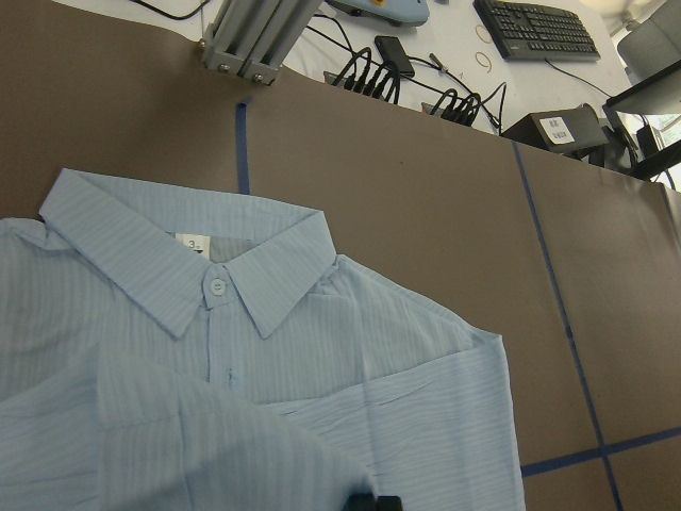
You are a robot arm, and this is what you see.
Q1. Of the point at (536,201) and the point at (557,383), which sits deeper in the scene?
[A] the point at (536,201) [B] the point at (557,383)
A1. [A]

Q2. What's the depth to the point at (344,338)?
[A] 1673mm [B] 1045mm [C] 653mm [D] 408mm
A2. [D]

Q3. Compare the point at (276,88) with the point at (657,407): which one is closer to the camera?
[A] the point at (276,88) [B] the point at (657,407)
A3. [A]

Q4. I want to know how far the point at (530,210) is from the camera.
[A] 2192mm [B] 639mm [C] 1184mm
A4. [B]

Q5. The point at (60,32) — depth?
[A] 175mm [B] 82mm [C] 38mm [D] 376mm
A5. [D]

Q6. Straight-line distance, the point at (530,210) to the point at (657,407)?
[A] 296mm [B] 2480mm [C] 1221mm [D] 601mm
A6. [A]

